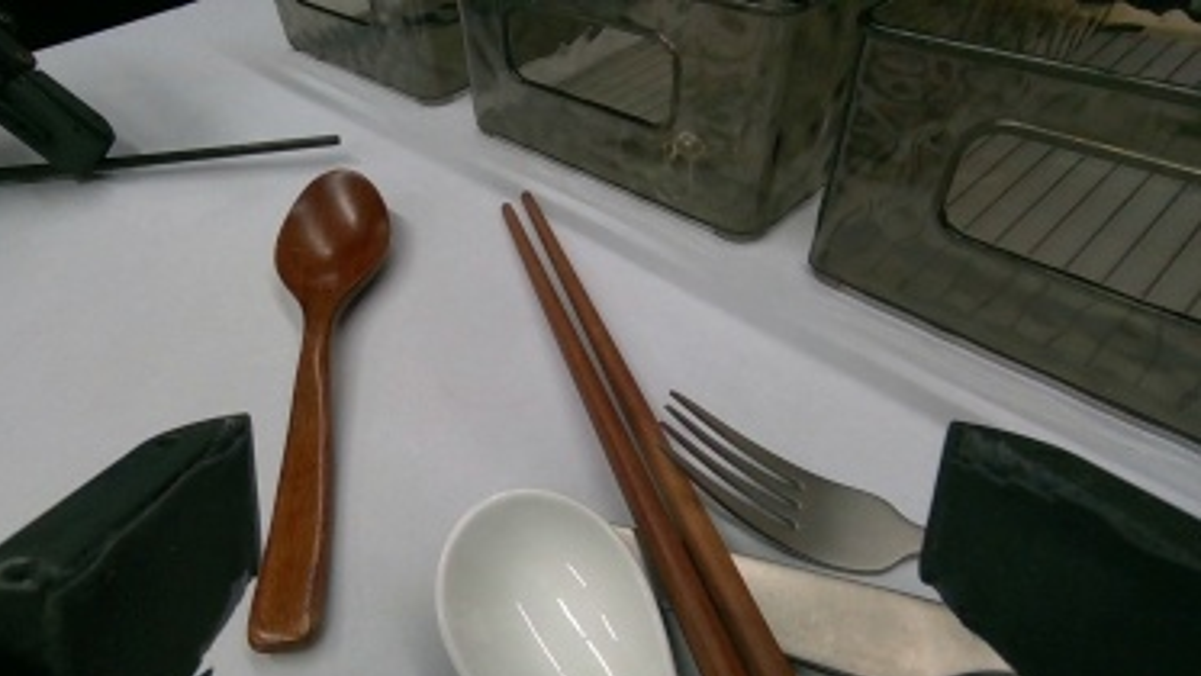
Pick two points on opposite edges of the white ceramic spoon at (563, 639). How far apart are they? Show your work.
Physical size ≈ 4.1 cm
Edges: (457, 666), (660, 615)
Size in the image = √((660 − 457)² + (666 − 615)²) = 209 px
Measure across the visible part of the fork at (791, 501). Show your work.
Physical size ≈ 5.7 cm
Edges: (675, 441), (900, 559)
Size in the image = √((900 − 675)² + (559 − 441)²) = 254 px
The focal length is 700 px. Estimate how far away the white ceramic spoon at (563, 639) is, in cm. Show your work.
Depth = focal length × physical size / size in the image = 700 × 4.1 / 209 = 13.7 cm
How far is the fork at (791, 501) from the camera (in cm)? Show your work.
Depth = focal length × physical size / size in the image = 700 × 5.7 / 254 = 15.7 cm
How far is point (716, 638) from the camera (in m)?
0.134
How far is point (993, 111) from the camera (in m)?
0.160
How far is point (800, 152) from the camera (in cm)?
22.9
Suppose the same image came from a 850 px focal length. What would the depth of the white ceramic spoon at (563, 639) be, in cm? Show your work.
Depth = focal length × physical size / size in the image = 850 × 4.1 / 209 = 16.7 cm
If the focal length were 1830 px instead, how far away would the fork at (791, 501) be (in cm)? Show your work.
Depth = focal length × physical size / size in the image = 1830 × 5.7 / 254 = 41.1 cm
